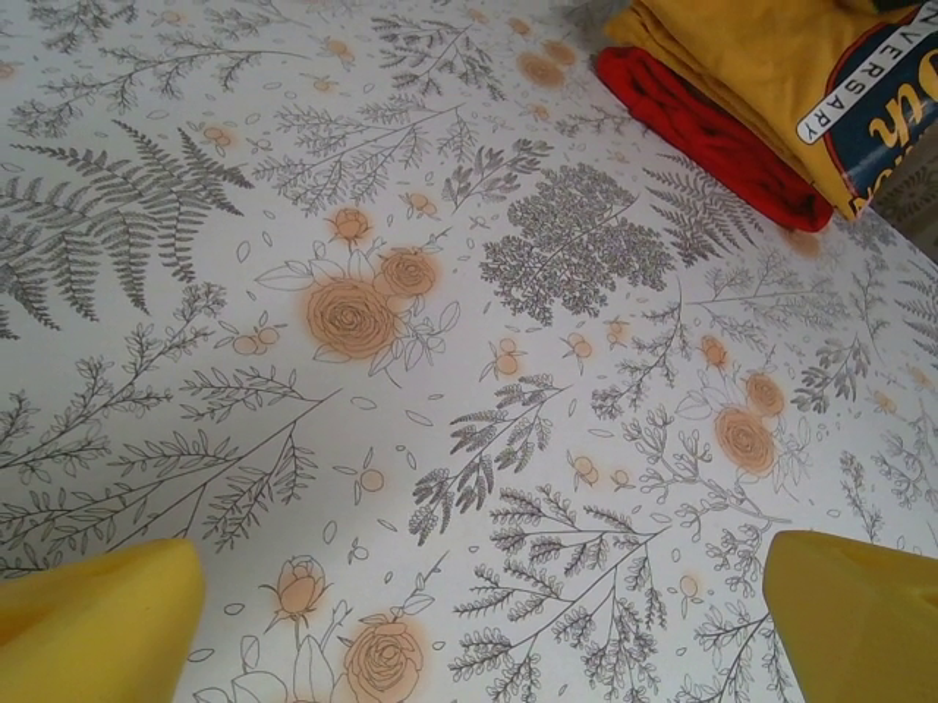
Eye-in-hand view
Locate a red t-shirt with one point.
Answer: 704,126
